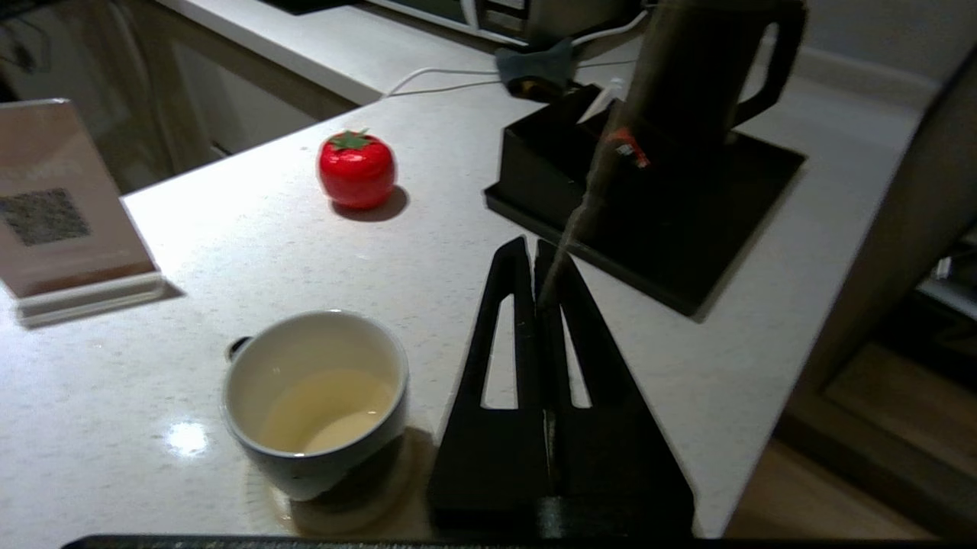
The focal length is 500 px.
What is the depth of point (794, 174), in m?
0.587
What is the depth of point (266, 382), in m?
0.275
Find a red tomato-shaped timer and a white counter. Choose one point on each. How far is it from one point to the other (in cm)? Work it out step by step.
Red tomato-shaped timer: at (357, 168), depth ≈ 46.8 cm
White counter: at (252, 252), depth ≈ 45.4 cm
Gap in the image plane ≈ 12.3 cm
Depth gap = 46.8 − 45.4 = 1.4 cm
Straight-line distance = √(gap in the image plane² + depth gap²) = √(12.3² + 1.4²) = 12.4 cm
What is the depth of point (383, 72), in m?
0.750
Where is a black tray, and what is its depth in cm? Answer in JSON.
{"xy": [687, 245], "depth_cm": 48.8}
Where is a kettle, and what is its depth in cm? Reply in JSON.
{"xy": [710, 69], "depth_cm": 50.7}
